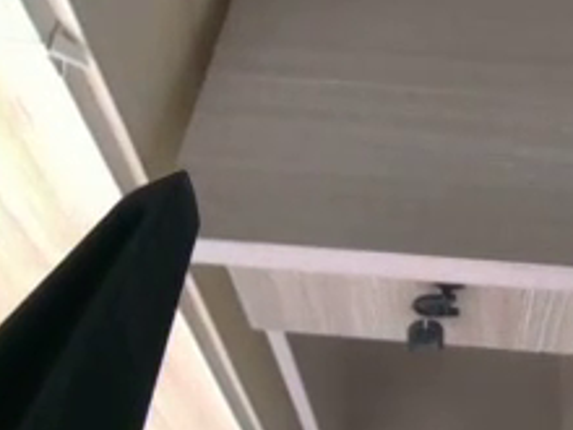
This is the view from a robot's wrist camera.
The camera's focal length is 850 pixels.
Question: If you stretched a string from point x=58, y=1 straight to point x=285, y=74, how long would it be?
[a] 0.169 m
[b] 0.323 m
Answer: [a]

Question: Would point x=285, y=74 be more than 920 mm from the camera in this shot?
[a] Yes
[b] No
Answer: [b]

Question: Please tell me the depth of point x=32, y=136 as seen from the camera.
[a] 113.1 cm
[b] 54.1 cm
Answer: [b]

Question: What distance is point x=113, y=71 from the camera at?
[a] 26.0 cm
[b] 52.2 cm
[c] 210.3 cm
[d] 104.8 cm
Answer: [b]

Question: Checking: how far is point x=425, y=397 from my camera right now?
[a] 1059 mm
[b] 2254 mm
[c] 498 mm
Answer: [a]

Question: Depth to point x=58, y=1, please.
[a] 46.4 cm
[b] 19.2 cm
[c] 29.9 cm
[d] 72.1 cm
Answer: [a]

